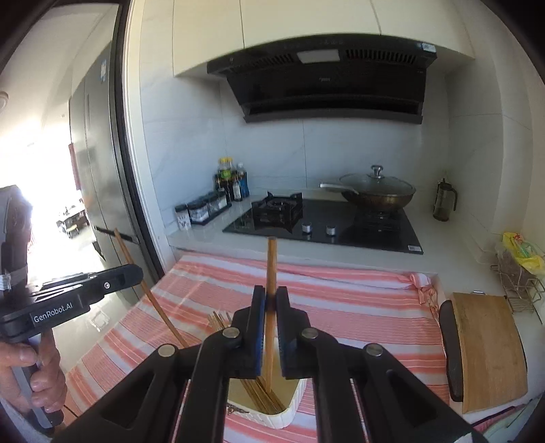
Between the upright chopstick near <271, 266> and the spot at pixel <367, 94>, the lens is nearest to the upright chopstick near <271, 266>.
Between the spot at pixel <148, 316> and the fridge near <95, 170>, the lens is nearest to the spot at pixel <148, 316>.
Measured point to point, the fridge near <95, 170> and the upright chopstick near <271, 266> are 123.5 cm apart.
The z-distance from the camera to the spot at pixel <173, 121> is 76.4 cm.
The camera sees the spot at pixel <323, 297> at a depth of 52.4 cm.
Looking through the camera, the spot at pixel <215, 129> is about 103.6 cm away.
